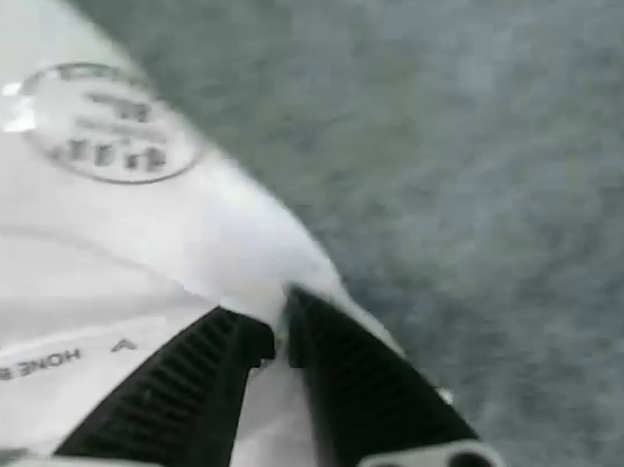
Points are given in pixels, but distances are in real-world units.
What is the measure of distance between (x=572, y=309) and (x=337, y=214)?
0.193 feet

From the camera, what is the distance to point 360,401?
9.3 cm

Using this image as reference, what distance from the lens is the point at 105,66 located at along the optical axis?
99 millimetres

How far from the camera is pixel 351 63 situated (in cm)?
10.0

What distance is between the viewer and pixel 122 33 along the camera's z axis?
98 mm

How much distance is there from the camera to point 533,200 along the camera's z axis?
11.0 centimetres

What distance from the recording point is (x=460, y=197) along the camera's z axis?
110 mm

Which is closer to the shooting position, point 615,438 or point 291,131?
point 291,131

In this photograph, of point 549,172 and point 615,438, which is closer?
point 549,172

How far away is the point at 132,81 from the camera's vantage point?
0.10 metres

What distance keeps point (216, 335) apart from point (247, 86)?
0.05 meters

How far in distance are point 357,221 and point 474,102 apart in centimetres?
3.3

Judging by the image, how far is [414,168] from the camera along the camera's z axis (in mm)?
108

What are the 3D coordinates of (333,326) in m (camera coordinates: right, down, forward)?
(0.005, 0.021, 0.114)

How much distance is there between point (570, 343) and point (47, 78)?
126mm

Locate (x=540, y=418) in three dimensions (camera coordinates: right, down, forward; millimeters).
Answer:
(58, 47, 132)

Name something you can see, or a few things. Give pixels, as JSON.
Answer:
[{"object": "white shirt", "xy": [119, 253]}]
